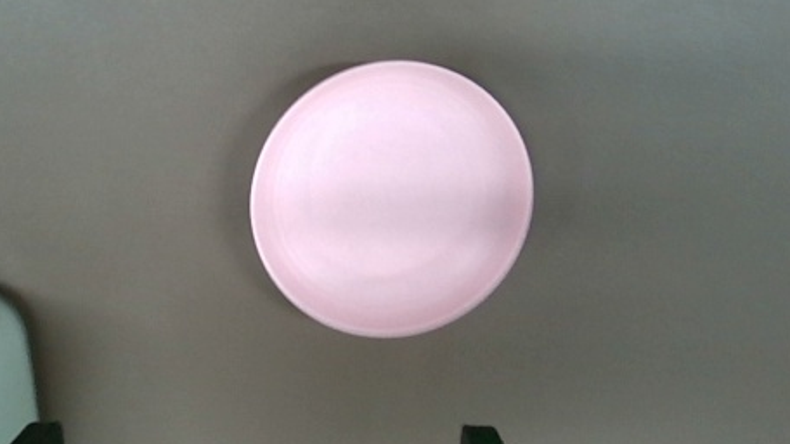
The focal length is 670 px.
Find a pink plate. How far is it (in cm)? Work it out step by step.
Pixel: (390, 198)
Edges: (250, 199), (532, 199)
Size in the image = 532 - 250 = 282 px
Actual size ≈ 20.3 cm
Distance from the camera = focal length · actual size / size in the image = 670 · 20.3 / 282 = 48.2 cm
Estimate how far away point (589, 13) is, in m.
0.466
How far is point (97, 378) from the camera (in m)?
0.526
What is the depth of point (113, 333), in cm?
51.6
